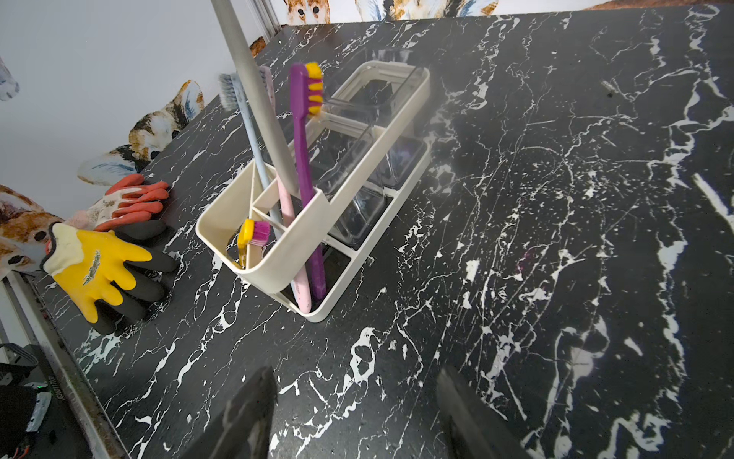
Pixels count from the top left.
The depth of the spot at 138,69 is 49.4 cm.
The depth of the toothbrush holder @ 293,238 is 17.6 cm.
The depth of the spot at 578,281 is 20.6 cm.
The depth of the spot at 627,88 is 28.2 cm.
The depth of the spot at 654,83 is 27.6 cm.
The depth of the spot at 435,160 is 30.6 cm.
